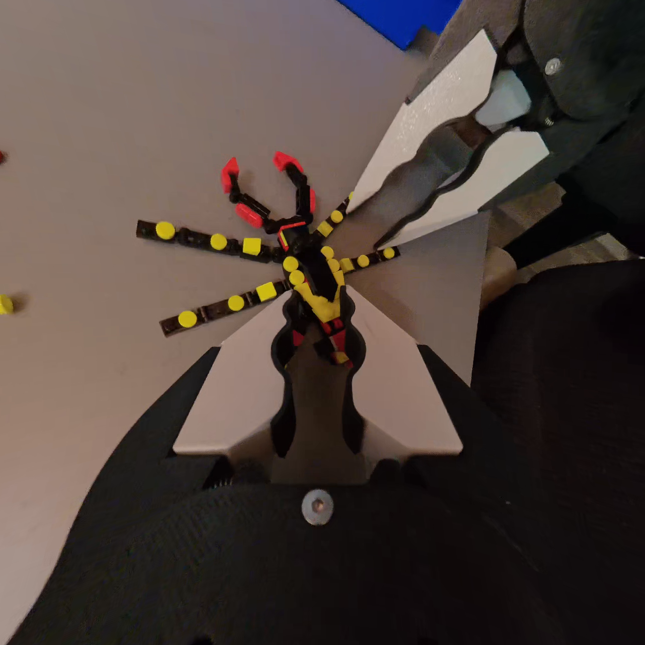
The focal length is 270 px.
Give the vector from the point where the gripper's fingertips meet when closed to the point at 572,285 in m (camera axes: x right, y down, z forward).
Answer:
(0.210, -0.017, 0.074)

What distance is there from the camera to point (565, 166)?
14.6 cm

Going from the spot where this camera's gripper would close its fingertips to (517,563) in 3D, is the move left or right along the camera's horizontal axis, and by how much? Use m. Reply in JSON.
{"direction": "right", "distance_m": 0.032}

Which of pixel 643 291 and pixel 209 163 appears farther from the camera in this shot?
pixel 643 291

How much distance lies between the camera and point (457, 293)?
8.69 inches

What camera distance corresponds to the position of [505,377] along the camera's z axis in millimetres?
193

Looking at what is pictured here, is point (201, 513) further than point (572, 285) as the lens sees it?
No

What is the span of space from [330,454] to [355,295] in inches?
3.53

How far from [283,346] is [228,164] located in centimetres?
11.7

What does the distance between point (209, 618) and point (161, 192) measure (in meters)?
0.170

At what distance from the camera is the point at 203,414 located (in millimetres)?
71

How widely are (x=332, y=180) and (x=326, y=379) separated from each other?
14.0 centimetres

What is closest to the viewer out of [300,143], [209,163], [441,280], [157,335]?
[157,335]

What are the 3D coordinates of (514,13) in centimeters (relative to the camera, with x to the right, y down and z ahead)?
(8.6, -13.8, 12.1)

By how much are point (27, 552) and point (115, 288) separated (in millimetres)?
104

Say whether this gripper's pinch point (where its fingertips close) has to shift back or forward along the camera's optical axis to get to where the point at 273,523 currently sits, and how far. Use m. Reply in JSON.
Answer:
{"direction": "back", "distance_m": 0.105}

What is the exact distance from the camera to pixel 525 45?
4.91 inches

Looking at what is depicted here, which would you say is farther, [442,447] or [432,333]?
[432,333]

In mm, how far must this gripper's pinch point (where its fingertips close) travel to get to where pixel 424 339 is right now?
89

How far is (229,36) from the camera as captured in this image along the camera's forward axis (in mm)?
188

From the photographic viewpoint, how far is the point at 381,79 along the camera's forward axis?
0.245m

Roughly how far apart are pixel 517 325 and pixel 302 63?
0.263m

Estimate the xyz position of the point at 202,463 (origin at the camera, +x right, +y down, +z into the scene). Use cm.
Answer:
(-2.7, 3.2, 6.1)

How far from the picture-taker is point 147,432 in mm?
67

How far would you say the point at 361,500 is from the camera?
0.051m

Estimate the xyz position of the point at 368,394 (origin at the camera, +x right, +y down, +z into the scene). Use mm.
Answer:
(13, 21, 78)

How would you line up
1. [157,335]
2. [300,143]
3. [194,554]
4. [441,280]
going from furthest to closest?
[441,280], [300,143], [157,335], [194,554]
